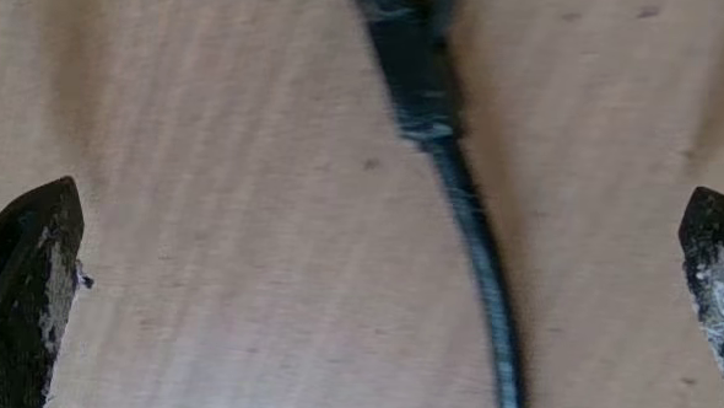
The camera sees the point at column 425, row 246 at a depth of 14.1 centimeters.
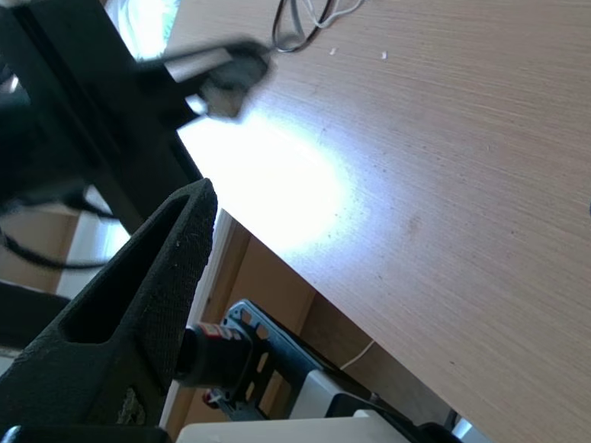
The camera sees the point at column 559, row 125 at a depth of 39.0 centimeters.
